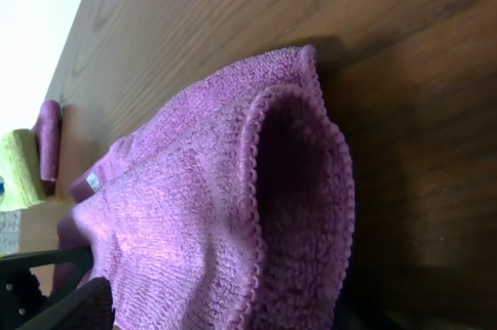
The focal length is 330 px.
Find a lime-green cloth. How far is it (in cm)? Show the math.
Location: (15, 154)
Edges: (8, 132), (22, 208)
Span in pixels = √((22 − 8)² + (208 − 132)²) = 77 px
True span ≈ 11.3 cm
Depth = focal length × true span ÷ span in pixels = 330 × 11.3 ÷ 77 = 48.4 cm
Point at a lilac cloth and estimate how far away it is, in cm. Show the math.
Location: (47, 129)
Edges: (46, 100), (46, 194)
Span in pixels = 194 − 100 = 94 px
True span ≈ 14.1 cm
Depth = focal length × true span ÷ span in pixels = 330 × 14.1 ÷ 94 = 49.5 cm
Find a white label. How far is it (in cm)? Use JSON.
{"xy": [92, 180], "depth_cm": 27.8}
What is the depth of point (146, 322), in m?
0.144
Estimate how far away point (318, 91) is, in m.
0.099
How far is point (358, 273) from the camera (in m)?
0.092
